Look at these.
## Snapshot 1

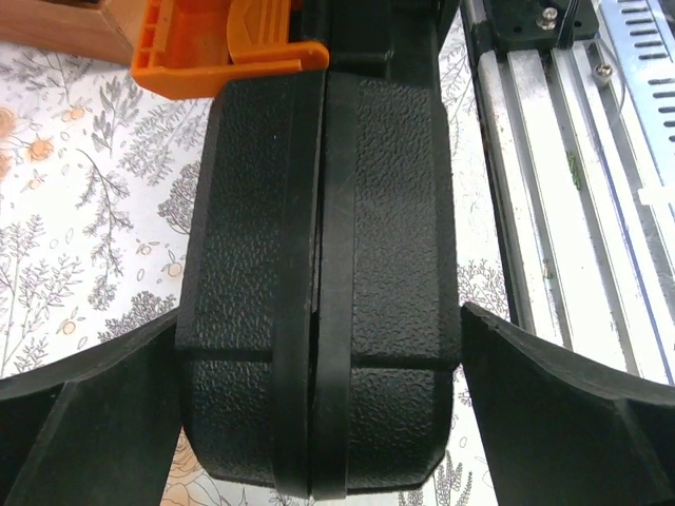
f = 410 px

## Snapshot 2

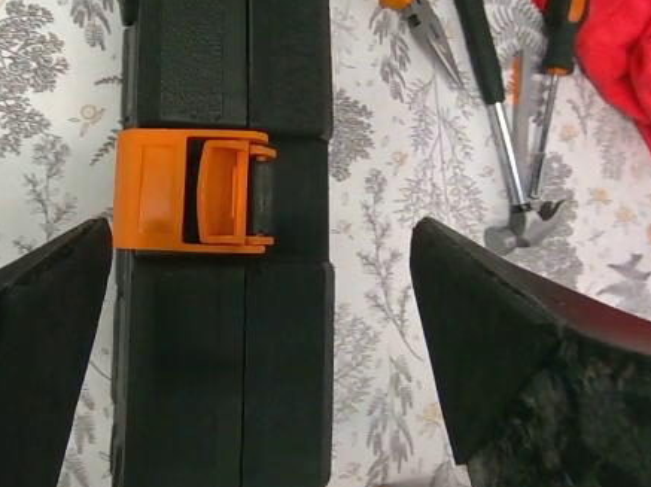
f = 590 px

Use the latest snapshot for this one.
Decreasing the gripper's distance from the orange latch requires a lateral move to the left.
